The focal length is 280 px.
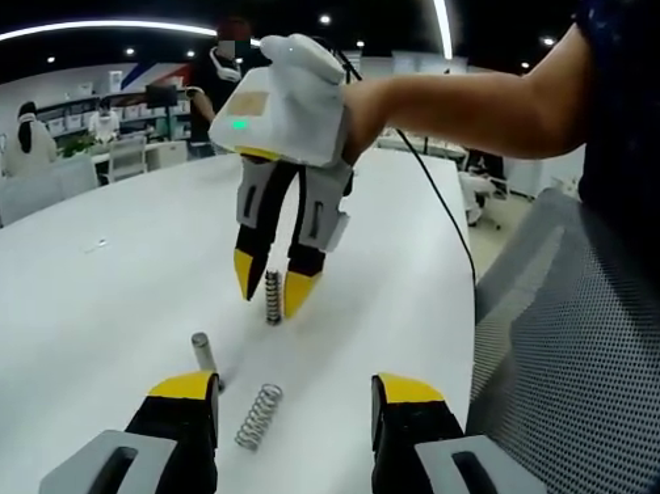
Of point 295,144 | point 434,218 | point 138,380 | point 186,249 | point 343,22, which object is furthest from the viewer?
point 343,22

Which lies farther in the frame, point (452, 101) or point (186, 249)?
point (186, 249)

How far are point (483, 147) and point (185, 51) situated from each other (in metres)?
5.712

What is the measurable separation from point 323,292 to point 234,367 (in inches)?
5.46

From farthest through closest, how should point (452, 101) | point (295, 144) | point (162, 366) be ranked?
point (452, 101) → point (162, 366) → point (295, 144)

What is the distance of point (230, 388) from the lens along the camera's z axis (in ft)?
0.614

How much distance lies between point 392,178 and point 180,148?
9.371 feet

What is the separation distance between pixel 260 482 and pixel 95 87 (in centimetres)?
553.2

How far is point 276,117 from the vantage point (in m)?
0.126

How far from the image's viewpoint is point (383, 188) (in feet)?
2.619

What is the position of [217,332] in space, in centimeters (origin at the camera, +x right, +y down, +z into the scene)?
(-10.7, 8.2, 24.1)

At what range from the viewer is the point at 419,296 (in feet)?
1.045

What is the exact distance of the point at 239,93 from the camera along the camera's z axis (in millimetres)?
129

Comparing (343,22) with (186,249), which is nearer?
(186,249)

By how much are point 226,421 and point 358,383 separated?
0.352 ft

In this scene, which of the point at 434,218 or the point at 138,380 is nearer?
the point at 138,380

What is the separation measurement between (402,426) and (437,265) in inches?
13.61

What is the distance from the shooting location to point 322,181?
7.50 inches

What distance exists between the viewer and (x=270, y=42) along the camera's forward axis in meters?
0.115

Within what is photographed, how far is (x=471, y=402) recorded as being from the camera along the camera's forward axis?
22.3 centimetres

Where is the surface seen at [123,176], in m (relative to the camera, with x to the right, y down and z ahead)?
(-2.142, -0.757, 2.257)

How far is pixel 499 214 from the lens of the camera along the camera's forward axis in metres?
3.499

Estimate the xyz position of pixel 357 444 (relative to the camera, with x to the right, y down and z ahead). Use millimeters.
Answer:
(22, 135, 154)
